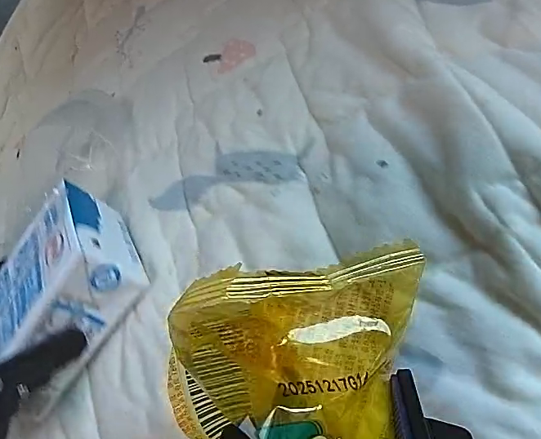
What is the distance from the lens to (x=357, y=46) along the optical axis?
0.703ft

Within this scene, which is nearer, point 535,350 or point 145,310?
point 535,350

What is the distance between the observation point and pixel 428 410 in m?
0.139

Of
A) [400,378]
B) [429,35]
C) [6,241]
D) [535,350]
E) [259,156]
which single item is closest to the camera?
[400,378]

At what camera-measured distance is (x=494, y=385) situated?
13.0 centimetres

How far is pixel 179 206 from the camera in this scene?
0.246 m

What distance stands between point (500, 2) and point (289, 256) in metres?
0.137

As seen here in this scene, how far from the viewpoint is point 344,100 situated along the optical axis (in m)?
0.207

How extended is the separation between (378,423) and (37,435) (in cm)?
24.5

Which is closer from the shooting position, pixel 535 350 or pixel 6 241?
pixel 535 350

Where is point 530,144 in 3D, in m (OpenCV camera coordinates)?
(0.082, -0.026, 0.144)

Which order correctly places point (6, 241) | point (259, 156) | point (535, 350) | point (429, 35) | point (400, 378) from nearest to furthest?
1. point (400, 378)
2. point (535, 350)
3. point (429, 35)
4. point (259, 156)
5. point (6, 241)

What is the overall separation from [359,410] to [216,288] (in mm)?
41

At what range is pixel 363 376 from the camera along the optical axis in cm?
10.4

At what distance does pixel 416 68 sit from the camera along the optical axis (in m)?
0.185

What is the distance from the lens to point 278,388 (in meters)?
0.105

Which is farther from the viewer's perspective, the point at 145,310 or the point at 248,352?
the point at 145,310

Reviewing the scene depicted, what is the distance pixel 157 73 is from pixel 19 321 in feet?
0.592

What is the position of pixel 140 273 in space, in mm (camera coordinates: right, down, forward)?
(-63, 25, 238)

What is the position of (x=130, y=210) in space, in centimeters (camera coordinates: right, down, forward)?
(-7.8, -0.6, 27.1)

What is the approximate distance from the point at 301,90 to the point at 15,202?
287mm

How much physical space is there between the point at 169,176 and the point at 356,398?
0.183m

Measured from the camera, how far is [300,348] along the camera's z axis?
0.104 meters
